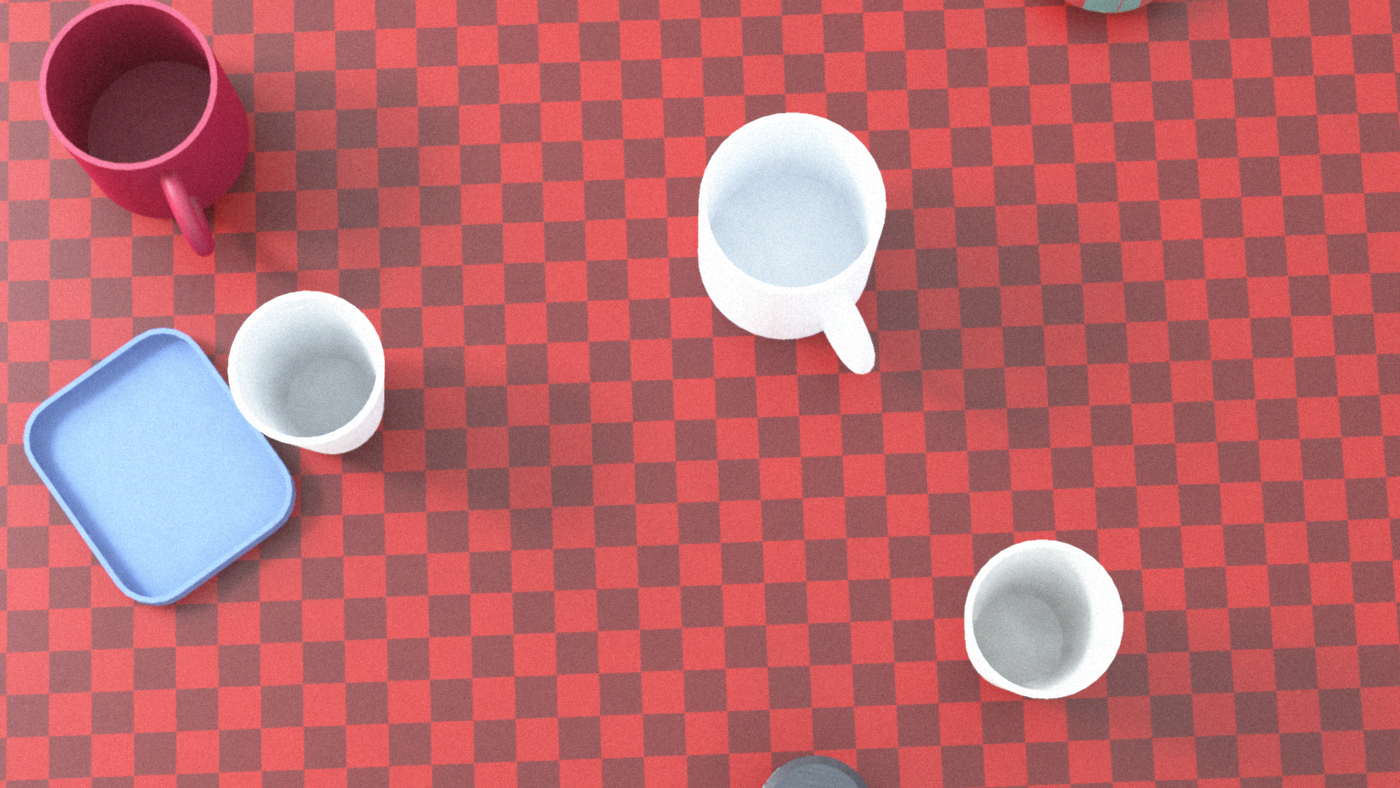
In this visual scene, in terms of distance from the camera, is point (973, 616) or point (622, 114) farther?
point (622, 114)

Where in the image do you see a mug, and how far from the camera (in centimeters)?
(144,109), 146.5 centimeters

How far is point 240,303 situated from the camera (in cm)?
145.2

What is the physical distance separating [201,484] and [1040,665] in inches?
16.85

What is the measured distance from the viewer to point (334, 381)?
56.76 inches

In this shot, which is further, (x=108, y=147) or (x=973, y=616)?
(x=108, y=147)

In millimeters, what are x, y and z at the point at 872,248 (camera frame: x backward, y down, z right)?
(-1344, -68, 81)

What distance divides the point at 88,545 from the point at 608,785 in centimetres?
28.3

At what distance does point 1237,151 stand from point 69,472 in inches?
24.20

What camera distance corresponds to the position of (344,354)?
56.44 inches

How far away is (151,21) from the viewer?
4.597 ft

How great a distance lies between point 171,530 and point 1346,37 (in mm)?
651

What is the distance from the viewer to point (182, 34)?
1.407m

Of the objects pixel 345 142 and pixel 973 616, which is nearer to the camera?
pixel 973 616

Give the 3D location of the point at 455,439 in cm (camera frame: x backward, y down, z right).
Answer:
(-144.1, 2.3, -12.3)

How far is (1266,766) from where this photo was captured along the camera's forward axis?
1415 mm

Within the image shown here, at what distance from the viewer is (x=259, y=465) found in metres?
1.435

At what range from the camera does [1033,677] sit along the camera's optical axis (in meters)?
1.418
